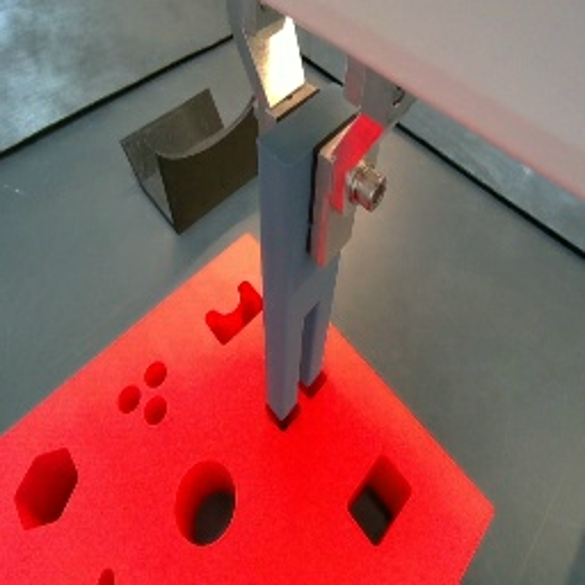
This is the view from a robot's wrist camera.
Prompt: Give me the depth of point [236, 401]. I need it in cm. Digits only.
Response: 23.5

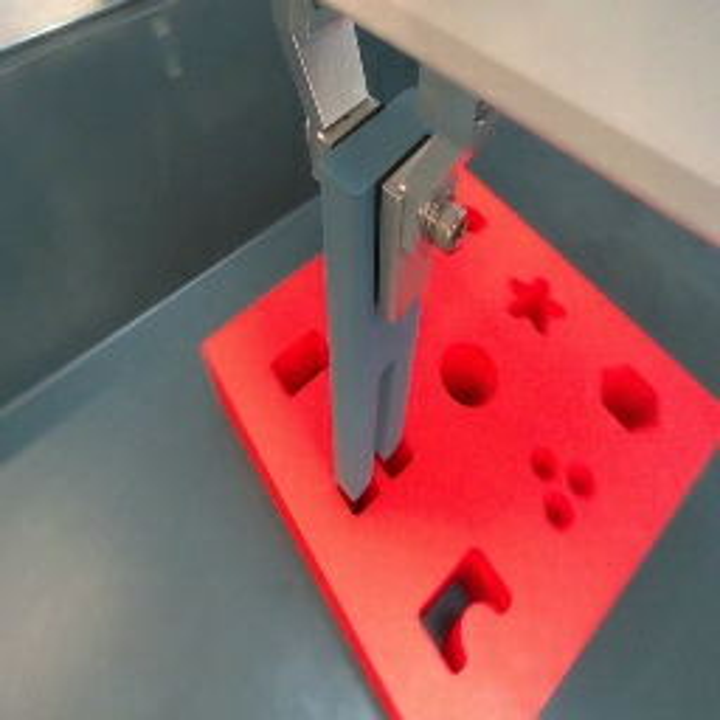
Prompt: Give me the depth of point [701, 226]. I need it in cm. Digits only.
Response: 6.2

